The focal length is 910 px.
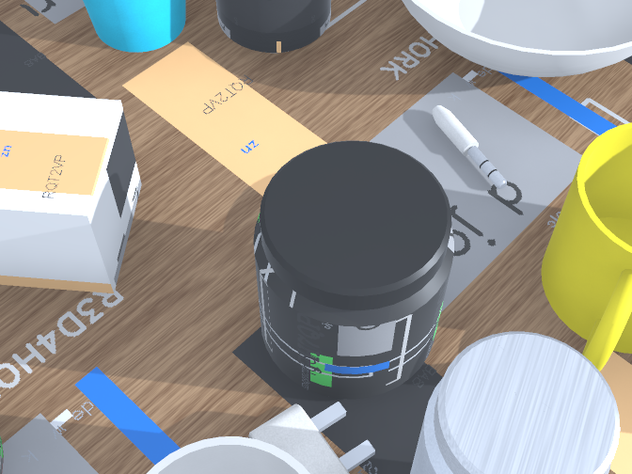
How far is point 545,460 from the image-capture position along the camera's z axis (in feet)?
0.885

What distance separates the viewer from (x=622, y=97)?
53.6 cm

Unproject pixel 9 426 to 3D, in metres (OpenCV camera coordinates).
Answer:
(-0.139, 0.086, 0.417)

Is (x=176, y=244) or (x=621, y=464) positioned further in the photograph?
(x=176, y=244)

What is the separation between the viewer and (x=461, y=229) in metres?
0.480

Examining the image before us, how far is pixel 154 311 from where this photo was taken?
1.481 ft

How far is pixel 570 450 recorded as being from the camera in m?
0.271

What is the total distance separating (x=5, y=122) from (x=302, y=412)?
0.194 meters

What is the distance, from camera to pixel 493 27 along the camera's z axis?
0.563 m

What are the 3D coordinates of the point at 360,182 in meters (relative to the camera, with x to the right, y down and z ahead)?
(0.019, -0.022, 0.379)

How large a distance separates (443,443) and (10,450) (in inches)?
8.73

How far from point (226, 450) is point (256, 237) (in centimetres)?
9.7

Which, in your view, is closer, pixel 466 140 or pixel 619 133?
pixel 619 133

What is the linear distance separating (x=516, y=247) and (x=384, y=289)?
0.147 m

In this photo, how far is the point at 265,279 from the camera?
1.229 ft

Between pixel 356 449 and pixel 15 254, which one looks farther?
pixel 15 254

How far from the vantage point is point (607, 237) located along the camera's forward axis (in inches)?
15.19
